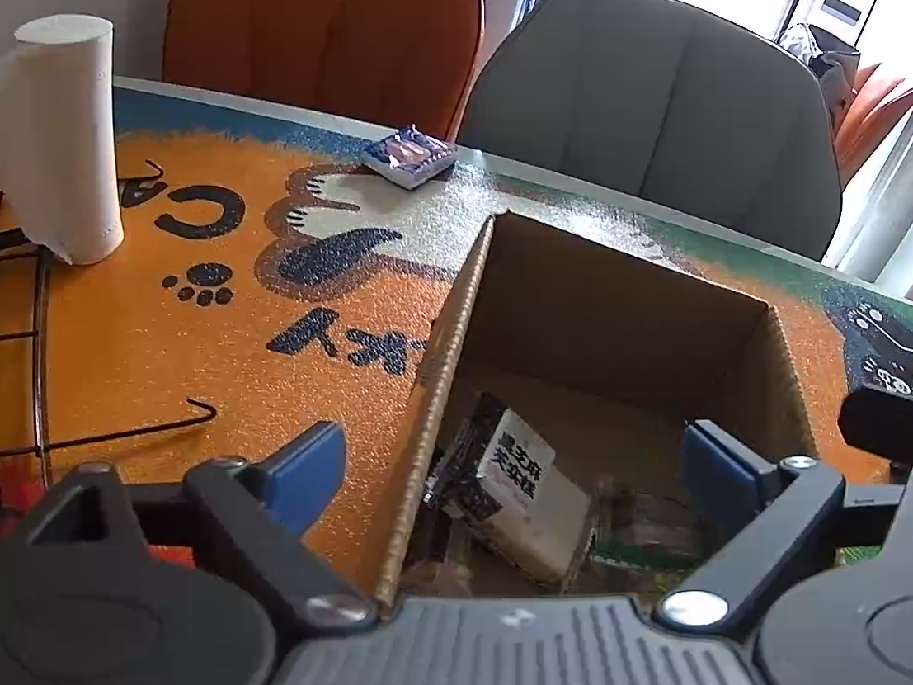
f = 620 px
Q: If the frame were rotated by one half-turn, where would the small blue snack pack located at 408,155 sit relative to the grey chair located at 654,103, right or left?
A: right
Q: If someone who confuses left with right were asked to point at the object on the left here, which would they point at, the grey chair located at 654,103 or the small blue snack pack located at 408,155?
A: the grey chair
